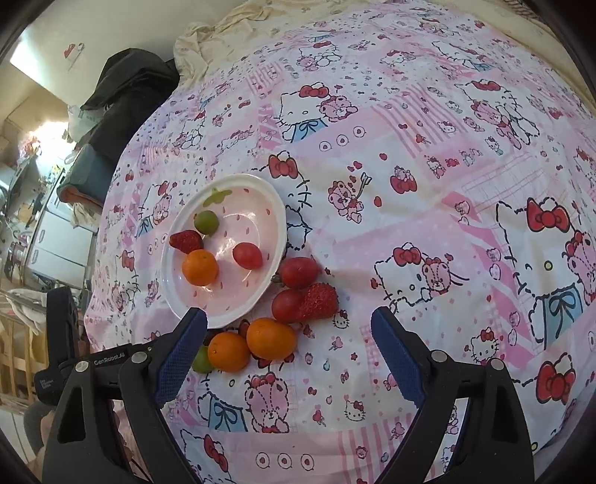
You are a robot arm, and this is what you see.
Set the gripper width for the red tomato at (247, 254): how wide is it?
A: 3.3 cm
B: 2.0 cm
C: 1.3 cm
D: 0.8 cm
A
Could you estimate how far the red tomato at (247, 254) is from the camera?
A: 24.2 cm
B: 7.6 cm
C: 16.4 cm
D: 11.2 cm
A
